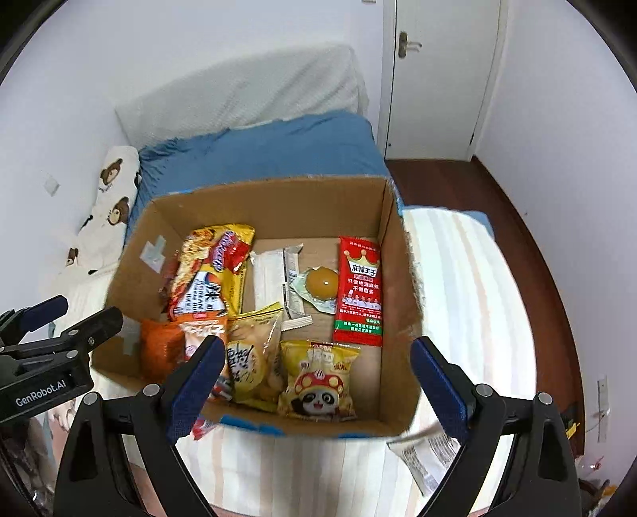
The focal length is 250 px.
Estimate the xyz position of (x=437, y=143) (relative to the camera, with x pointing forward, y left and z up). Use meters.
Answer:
(1.610, -0.972, 1.007)

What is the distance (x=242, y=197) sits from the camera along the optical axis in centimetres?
29.5

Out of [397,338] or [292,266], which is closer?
[397,338]

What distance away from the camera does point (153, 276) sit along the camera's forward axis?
31.1 centimetres

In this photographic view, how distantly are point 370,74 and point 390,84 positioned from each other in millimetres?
158

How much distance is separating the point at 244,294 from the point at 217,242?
0.08 meters

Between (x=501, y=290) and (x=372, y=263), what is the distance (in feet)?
0.63

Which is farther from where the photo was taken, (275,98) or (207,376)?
(275,98)

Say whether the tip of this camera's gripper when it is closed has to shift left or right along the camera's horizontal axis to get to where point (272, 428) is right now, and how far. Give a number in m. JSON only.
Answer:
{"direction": "left", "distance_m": 0.031}

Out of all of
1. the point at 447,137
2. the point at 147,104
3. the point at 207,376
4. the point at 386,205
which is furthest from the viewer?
the point at 447,137

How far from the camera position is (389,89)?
1.23 metres

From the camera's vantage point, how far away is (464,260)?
0.30 meters

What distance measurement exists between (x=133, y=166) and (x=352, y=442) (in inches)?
60.70

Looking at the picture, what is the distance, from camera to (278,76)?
3.503 ft

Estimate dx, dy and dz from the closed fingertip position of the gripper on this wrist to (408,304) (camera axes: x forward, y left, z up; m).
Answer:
(0.073, -0.079, 0.006)

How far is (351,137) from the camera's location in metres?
1.07

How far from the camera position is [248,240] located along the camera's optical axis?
1.101 ft

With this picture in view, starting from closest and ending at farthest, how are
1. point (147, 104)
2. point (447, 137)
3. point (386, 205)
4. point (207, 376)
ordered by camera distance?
point (207, 376) < point (386, 205) < point (147, 104) < point (447, 137)

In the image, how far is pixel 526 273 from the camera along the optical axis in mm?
1166

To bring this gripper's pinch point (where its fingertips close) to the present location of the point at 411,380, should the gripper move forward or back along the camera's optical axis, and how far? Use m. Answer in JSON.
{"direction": "forward", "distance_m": 0.037}

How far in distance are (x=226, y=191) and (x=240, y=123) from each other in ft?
4.35

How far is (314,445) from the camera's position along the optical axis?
222 millimetres

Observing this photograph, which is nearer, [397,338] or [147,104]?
[397,338]

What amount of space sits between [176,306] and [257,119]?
1.40 metres

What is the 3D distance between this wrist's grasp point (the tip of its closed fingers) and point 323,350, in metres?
0.13

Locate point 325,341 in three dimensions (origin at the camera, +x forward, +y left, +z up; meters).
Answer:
(0.284, -0.012, -0.086)

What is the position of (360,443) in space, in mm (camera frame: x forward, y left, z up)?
(217, -49, -191)
